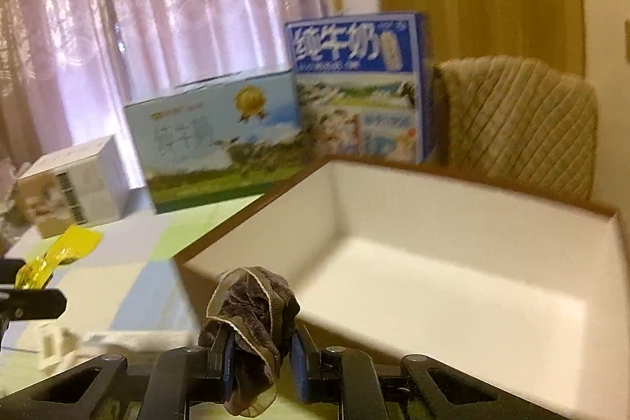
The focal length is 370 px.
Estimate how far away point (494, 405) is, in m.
0.060
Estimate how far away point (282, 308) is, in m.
0.131
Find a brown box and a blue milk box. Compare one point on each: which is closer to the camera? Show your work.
Brown box: at (506, 283), depth ≈ 34.9 cm
Blue milk box: at (226, 137), depth ≈ 57.4 cm
Compare the depths: 34.9 < 57.4
Closer to the camera: brown box
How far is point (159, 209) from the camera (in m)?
0.634
